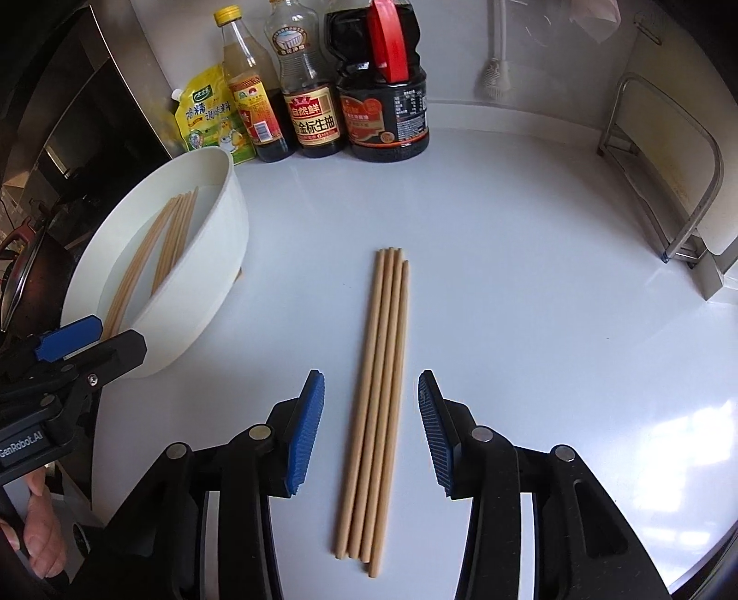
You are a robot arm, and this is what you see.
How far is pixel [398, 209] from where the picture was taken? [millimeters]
Around 262 mm.
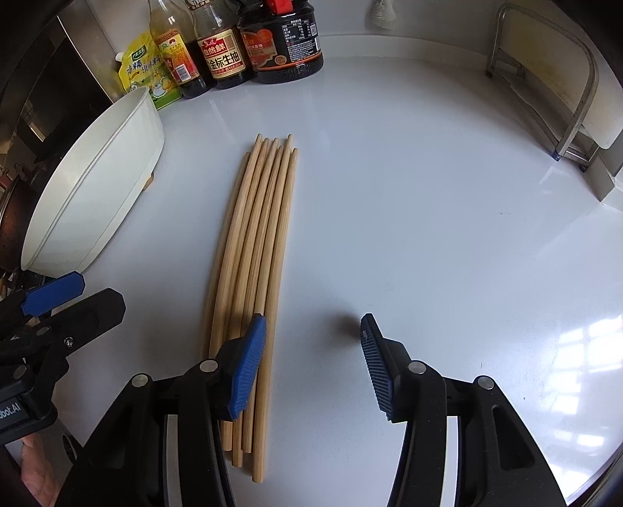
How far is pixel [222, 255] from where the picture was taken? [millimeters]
Around 155 mm.
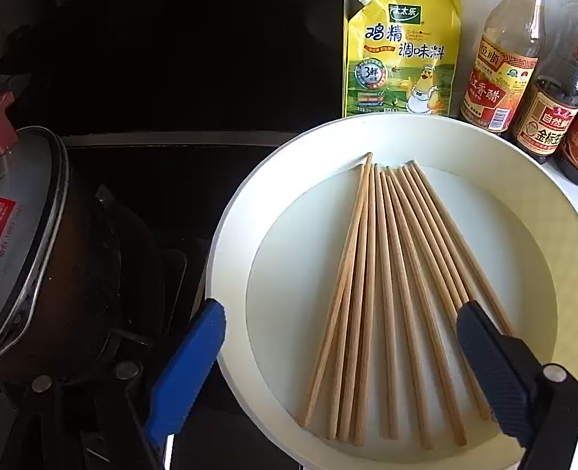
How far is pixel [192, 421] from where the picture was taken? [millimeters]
Around 232 mm.
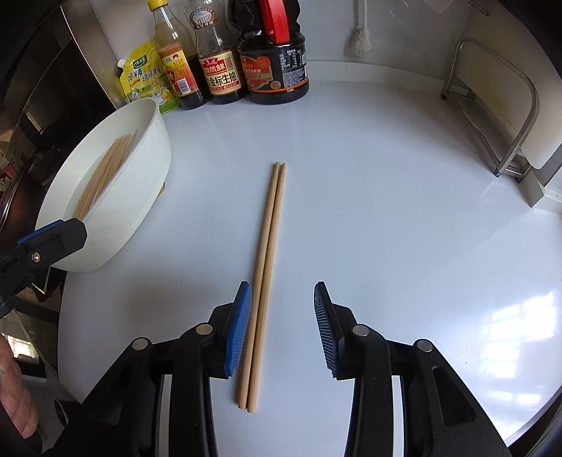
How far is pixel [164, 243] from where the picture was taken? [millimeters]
Around 207 mm.
